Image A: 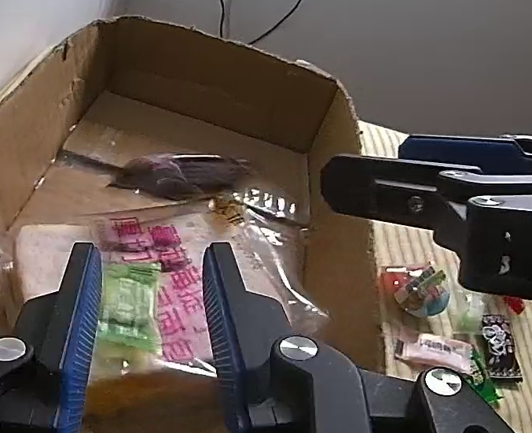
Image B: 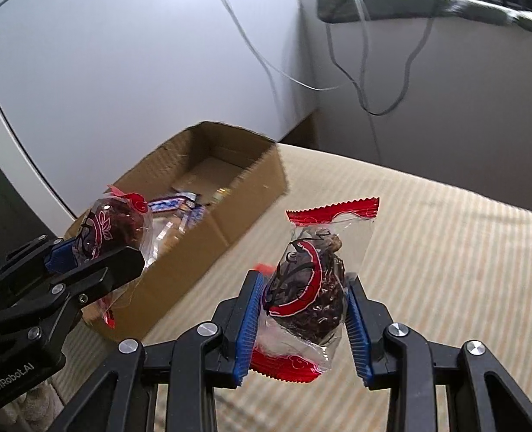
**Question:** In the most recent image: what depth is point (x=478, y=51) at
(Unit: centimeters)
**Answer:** 30.2 cm.

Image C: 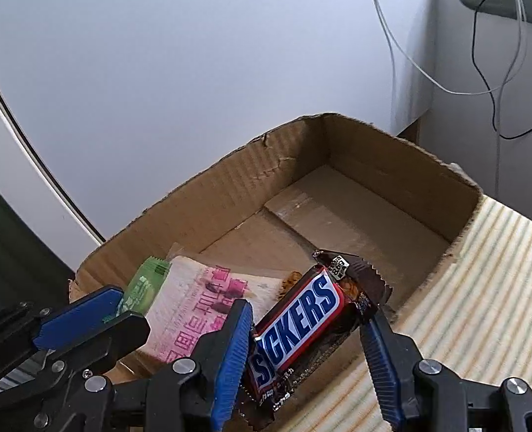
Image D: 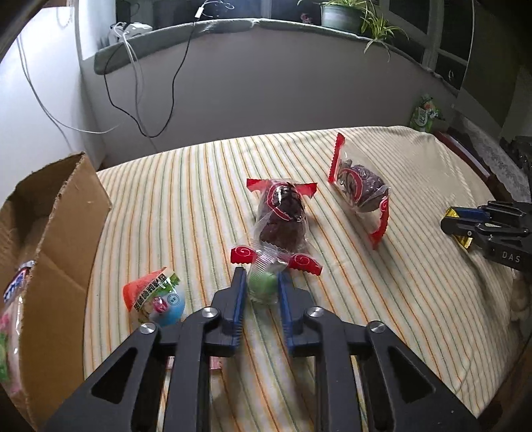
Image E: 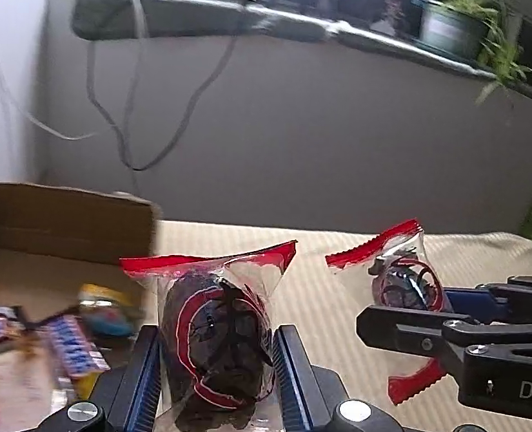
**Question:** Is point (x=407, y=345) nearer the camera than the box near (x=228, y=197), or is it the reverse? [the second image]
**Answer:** Point (x=407, y=345).

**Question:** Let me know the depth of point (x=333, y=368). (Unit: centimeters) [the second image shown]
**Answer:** 16.6 cm.

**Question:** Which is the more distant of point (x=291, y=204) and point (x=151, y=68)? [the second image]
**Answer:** Point (x=151, y=68).

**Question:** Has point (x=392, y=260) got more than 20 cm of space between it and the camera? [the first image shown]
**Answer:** Yep.

